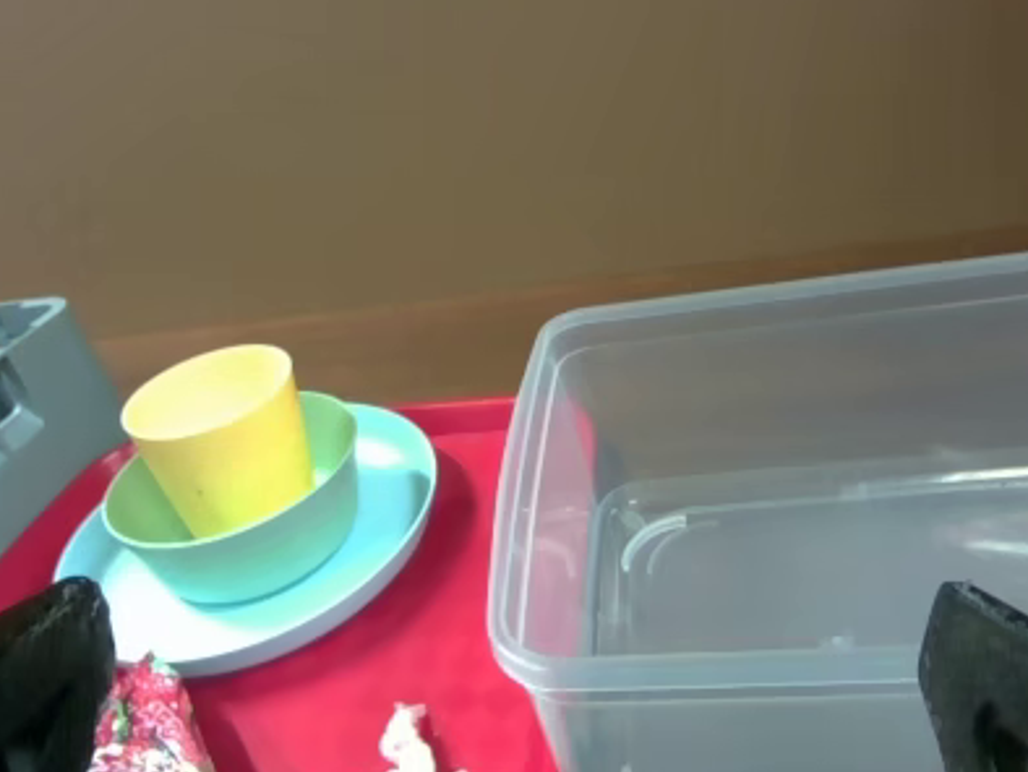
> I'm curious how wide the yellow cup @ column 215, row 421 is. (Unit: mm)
64 mm
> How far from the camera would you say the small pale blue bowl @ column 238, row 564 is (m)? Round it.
Around 0.35 m.
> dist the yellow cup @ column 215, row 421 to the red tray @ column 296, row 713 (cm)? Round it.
About 12 cm apart.
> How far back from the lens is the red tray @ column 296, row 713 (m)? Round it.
0.32 m or so.
